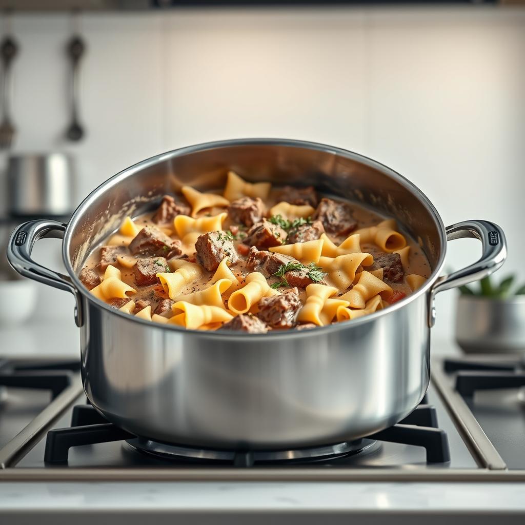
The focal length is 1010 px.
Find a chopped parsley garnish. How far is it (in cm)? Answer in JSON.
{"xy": [296, 266], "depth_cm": 82.6}
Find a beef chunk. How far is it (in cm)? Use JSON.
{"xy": [154, 243], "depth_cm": 86.8}
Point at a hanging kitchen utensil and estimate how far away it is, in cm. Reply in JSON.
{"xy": [75, 87], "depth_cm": 175.1}
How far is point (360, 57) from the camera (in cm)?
173.0
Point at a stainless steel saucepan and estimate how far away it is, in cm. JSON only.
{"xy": [250, 363], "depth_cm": 68.7}
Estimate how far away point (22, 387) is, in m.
0.958
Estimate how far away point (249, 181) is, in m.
0.962
